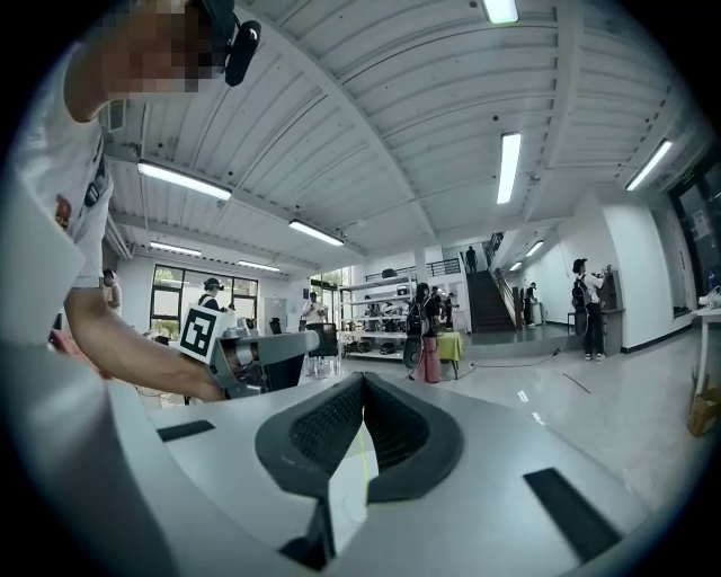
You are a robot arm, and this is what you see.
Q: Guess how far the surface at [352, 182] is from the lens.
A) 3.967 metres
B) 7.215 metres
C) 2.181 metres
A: C)
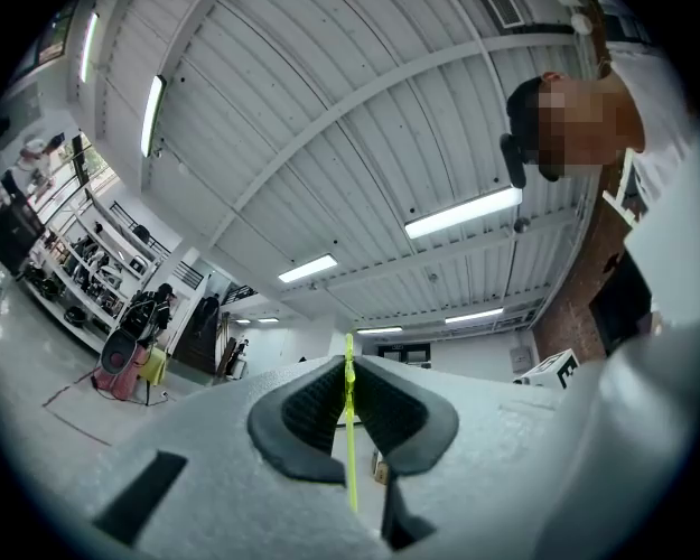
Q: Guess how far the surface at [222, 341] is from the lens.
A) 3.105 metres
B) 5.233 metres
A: B)
